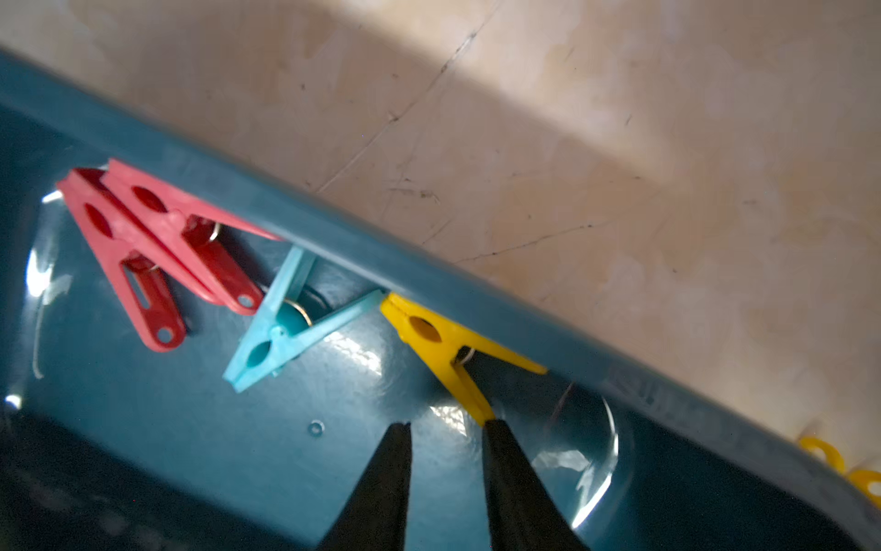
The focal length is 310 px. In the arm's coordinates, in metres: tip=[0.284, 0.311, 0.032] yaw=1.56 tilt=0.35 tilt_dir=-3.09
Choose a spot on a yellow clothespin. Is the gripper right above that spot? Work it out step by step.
Yellow clothespin: at (448, 349)
Going straight down, the gripper lands at: (444, 412)
Offset right in the picture ~ 0.001 m
Offset up in the picture ~ 0.028 m
Picture right, in the arm's axes = (cos(yaw), sin(yaw)) = (cos(1.56), sin(1.56)) = (0.011, 1.000)
Picture up, in the arm's axes = (-sin(yaw), cos(yaw)) = (-1.000, 0.011)
Move = offset right * picture right + offset up * picture up = 0.001 * (0.011, 1.000) + 0.028 * (-1.000, 0.011) = (-0.028, 0.001) m
Target = tip + move = (0.284, 0.311) + (-0.028, 0.001) = (0.256, 0.312) m
Length of the move = sqrt((-0.028)**2 + 0.001**2) = 0.028 m
Lined up (within 0.02 m)? 0.028 >= 0.02, so no
